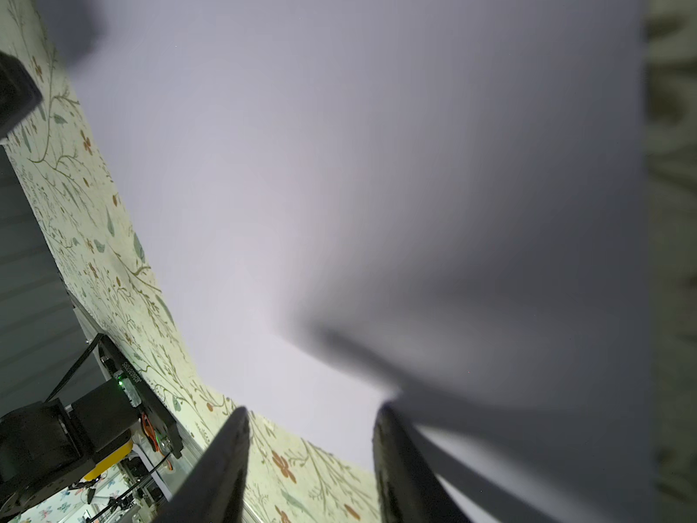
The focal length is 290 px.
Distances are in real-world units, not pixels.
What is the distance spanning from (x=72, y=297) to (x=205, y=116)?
23.81 inches

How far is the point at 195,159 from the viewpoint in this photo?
0.089 m

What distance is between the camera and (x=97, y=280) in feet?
0.943

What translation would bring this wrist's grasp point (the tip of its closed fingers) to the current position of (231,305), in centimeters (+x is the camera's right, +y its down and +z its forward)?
(-4.0, -3.2, 2.6)

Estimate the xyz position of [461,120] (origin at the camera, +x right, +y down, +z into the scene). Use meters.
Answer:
(0.019, -0.022, 0.052)

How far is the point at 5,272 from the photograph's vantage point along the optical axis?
1.379 feet

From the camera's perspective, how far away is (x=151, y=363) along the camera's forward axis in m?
0.270

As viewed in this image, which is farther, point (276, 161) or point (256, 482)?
point (256, 482)

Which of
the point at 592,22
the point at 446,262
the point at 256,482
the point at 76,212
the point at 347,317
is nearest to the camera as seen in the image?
the point at 592,22

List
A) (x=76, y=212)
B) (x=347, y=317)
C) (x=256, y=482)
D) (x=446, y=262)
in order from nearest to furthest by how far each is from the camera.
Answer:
(x=446, y=262), (x=347, y=317), (x=256, y=482), (x=76, y=212)

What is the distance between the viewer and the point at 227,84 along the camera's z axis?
7.0cm

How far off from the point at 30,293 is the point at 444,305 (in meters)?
0.701

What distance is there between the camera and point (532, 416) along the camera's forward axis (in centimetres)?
6.8

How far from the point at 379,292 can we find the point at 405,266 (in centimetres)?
1.1

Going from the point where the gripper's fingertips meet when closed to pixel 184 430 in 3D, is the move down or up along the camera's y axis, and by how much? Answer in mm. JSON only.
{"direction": "down", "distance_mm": 117}

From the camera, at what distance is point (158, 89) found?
0.086 meters

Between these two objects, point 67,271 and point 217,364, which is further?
point 67,271

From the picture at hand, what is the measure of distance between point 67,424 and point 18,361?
0.335m

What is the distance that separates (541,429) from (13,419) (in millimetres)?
456

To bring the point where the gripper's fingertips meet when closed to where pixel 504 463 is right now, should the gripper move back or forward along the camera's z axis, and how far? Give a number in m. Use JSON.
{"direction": "back", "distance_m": 0.019}

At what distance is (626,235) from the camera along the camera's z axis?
0.048 m

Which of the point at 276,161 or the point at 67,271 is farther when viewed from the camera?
the point at 67,271

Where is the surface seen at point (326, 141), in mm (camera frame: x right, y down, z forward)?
(-5, -24, 63)

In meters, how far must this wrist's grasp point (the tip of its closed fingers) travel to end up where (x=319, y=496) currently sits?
0.081

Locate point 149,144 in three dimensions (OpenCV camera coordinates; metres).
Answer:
(-0.076, -0.042, 0.103)

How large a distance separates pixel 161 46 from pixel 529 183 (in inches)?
3.85

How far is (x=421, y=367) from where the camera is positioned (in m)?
0.079
